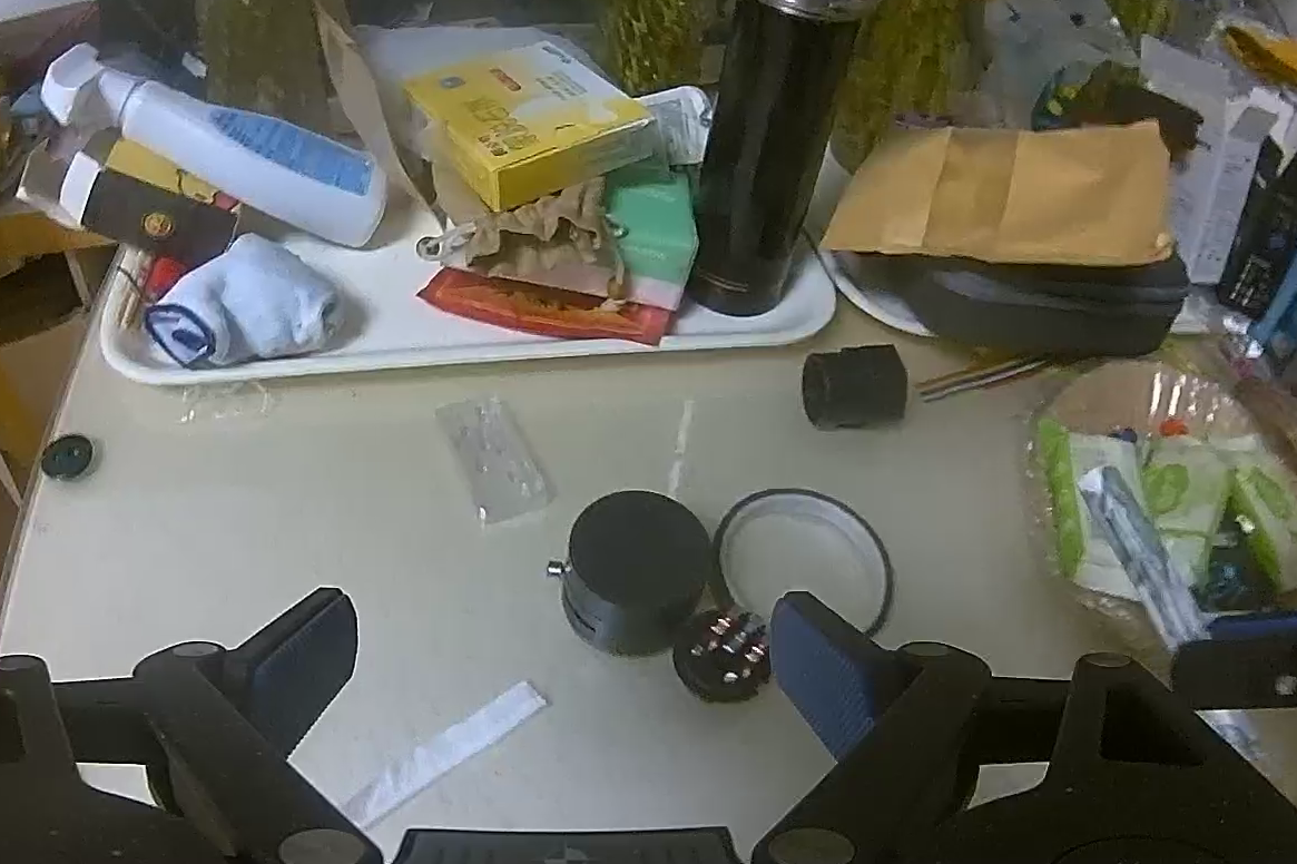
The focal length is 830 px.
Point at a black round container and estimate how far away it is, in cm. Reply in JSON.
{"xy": [637, 571], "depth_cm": 31.1}
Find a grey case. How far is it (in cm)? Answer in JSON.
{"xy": [1049, 303], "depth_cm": 40.6}
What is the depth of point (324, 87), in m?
0.49
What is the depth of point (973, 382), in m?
0.46
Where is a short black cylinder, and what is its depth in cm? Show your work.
Pixel: (856, 386)
Edge pixels: (853, 347), (858, 429)
Size in the image = √((858 − 853)² + (429 − 347)²) = 82 px
Real size ≈ 4.3 cm
Depth = focal length × real size / size in the image = 830 × 4.3 / 82 = 43.5 cm
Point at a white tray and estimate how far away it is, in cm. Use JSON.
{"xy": [372, 349], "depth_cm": 43.3}
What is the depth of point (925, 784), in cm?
6.7
